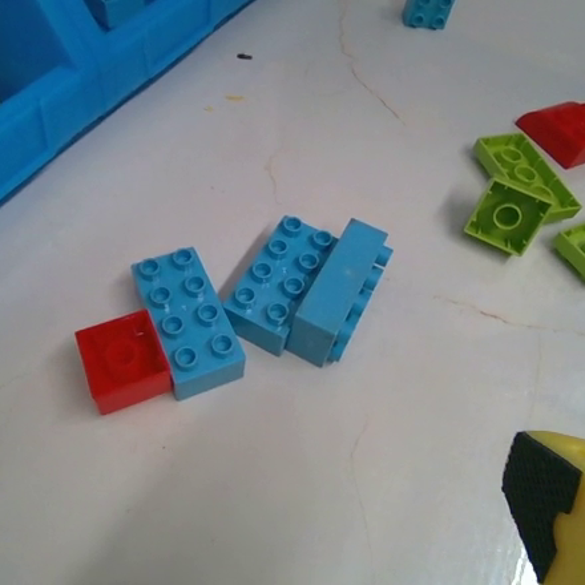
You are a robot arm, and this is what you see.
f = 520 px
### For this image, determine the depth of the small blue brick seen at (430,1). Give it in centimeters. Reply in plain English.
The image puts the small blue brick seen at (430,1) at a depth of 39.5 centimeters.

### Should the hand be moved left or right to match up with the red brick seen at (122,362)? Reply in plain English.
The red brick seen at (122,362) lies to the gripper's left.

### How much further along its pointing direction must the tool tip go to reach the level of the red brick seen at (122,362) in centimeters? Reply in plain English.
The approach depth from the fingertips to the red brick seen at (122,362) is about 10.3 centimeters.

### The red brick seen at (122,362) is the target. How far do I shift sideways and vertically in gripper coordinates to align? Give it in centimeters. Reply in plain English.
In gripper coordinates, pointing the fingers straight at the red brick seen at (122,362) calls for a shift of 4.7 centimeters left and 5.4 centimeters down.

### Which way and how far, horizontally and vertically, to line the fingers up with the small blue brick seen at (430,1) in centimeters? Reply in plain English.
Relative to where the gripper currently aims, the small blue brick seen at (430,1) lies 14.4 centimeters right and 8.2 centimeters up.

